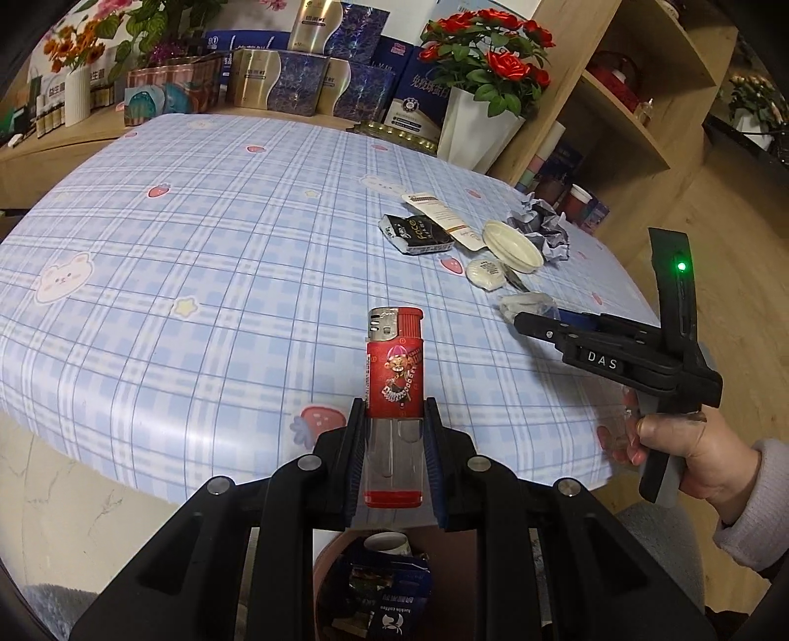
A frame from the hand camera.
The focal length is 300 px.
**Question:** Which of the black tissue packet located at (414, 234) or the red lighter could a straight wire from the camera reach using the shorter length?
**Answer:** The red lighter.

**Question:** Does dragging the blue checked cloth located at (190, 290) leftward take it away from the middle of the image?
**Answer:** Yes.

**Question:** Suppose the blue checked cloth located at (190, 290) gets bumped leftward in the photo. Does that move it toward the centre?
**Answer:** No.

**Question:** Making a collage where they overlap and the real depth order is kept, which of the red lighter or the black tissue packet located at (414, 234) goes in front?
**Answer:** The red lighter.

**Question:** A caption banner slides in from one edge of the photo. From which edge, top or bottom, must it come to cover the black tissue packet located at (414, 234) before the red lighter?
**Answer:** Top.

